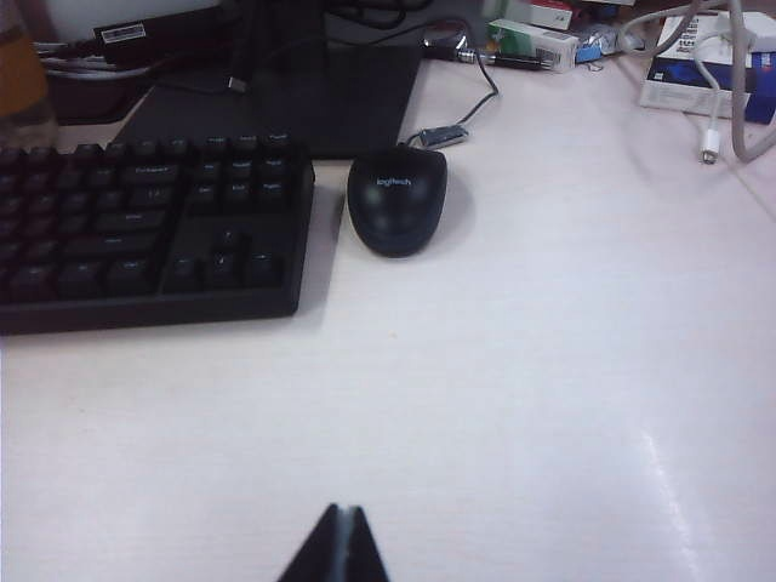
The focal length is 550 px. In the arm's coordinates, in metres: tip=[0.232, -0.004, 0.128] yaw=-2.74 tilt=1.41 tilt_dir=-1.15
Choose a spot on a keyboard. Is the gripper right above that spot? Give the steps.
Keyboard: at (176, 230)
Where the gripper would land: below the picture
Gap right in the picture ≈ -0.125 m
Gap up in the picture ≈ 0.210 m
Picture right, in the arm's axes = (cos(yaw), sin(yaw)) = (cos(-2.74), sin(-2.74)) = (-0.920, -0.391)
Picture up, in the arm's axes = (-sin(yaw), cos(yaw)) = (0.391, -0.920)
Move = gap right × picture right + gap up × picture up = -0.125 × (-0.920, -0.391) + 0.210 × (0.391, -0.920) = (0.197, -0.144) m
Goal = tip + move = (0.232, -0.004) + (0.197, -0.144) = (0.429, -0.148) m
Distance to move = √(0.197² + (-0.144)²) = 0.244 m
Lined up (within 0.02 m)? 0.244 ≥ 0.02, so no
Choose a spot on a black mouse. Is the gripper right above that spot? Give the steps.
Black mouse: at (397, 184)
Where the gripper would land: below the picture
Gap right in the picture ≈ -0.001 m
Gap up in the picture ≈ 0.241 m
Picture right, in the arm's axes = (cos(yaw), sin(yaw)) = (cos(-2.74), sin(-2.74)) = (-0.920, -0.391)
Picture up, in the arm's axes = (-sin(yaw), cos(yaw)) = (0.391, -0.920)
Move = gap right × picture right + gap up × picture up = -0.001 × (-0.920, -0.391) + 0.241 × (0.391, -0.920) = (0.095, -0.221) m
Goal = tip + move = (0.232, -0.004) + (0.095, -0.221) = (0.327, -0.225) m
Distance to move = √(0.095² + (-0.221)²) = 0.241 m
Lined up (within 0.02 m)? 0.241 ≥ 0.02, so no
